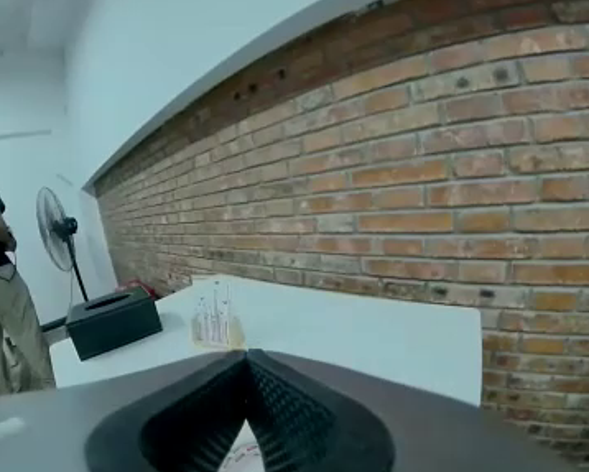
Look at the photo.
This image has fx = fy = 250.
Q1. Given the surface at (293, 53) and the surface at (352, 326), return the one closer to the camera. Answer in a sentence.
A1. The surface at (352, 326) is closest.

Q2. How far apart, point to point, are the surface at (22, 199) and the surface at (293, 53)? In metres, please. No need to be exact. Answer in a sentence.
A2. It's about 3.0 meters.

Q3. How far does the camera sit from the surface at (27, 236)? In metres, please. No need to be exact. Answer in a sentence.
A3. The camera is 1.7 meters from the surface at (27, 236).

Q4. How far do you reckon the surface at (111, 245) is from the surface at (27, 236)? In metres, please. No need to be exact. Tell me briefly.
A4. Around 0.9 meters.

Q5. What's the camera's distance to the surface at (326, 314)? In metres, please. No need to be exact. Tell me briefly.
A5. Roughly 0.6 meters from the viewpoint.

